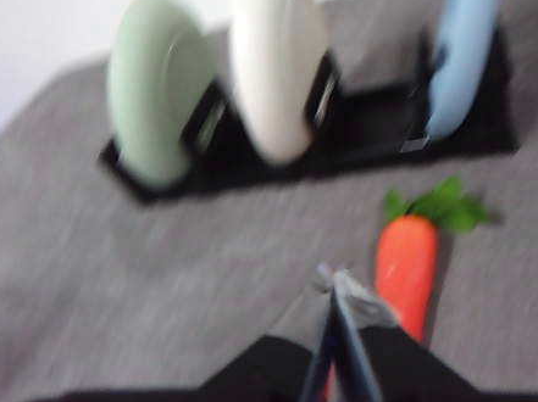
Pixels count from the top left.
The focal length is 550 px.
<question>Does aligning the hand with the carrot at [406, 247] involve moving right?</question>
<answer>yes</answer>
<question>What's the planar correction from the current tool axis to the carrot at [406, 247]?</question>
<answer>right: 0.051 metres and down: 0.111 metres</answer>
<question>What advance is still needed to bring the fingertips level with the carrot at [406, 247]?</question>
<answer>0.224 metres</answer>
